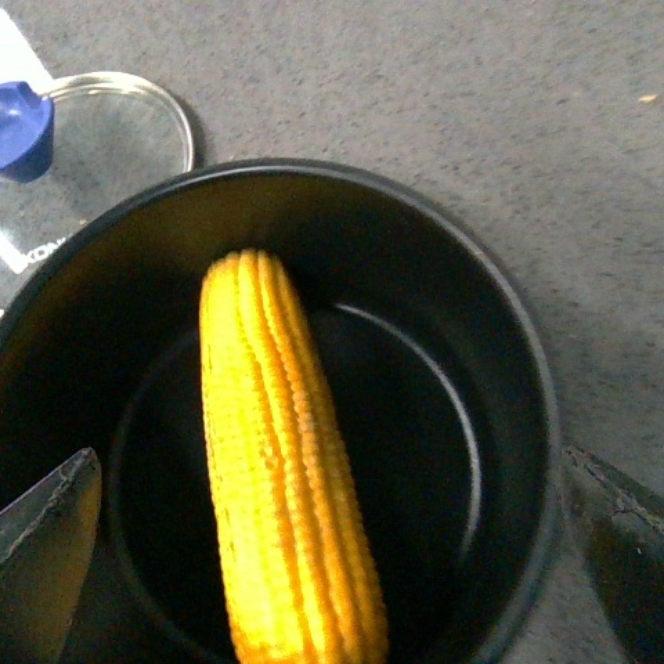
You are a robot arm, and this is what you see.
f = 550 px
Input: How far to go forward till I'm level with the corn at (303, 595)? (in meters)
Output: 0.026
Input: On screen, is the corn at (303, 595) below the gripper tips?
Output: yes
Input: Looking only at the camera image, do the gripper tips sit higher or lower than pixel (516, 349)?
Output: lower
